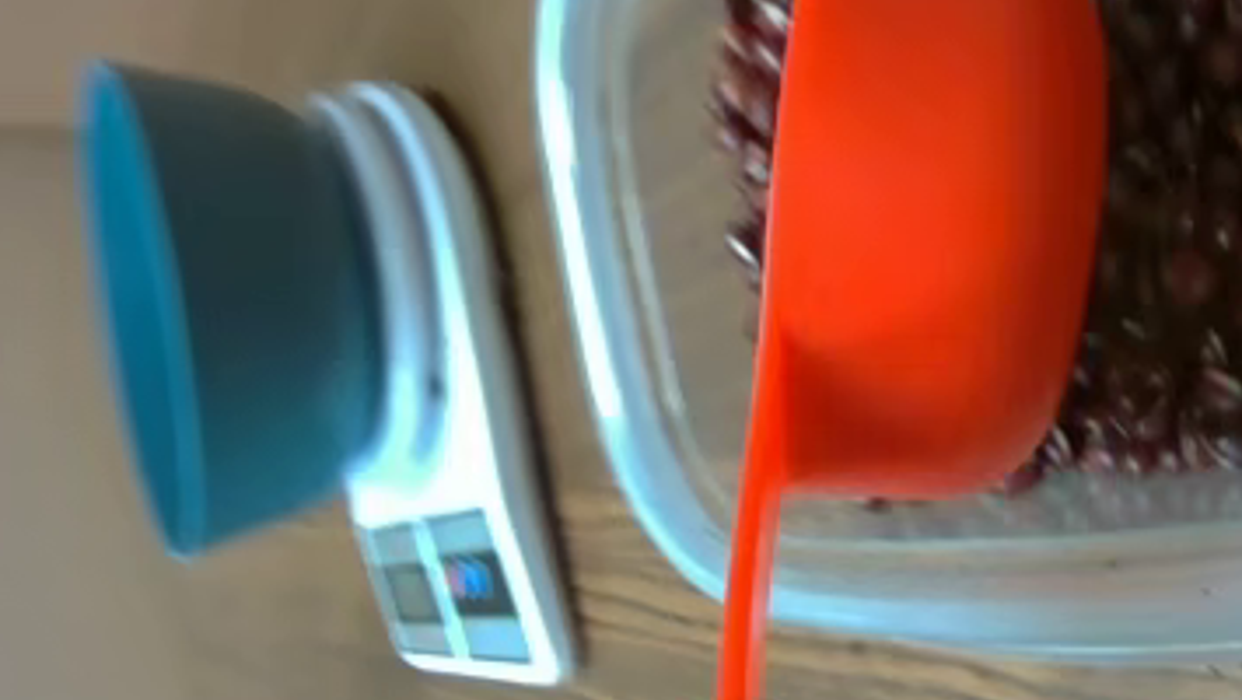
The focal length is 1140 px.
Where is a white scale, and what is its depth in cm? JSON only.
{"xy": [442, 484], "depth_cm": 39.5}
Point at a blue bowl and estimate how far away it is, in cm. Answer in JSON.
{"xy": [225, 208], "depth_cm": 32.6}
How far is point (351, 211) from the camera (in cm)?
35.9
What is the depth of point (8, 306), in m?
1.001
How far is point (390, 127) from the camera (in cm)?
37.7
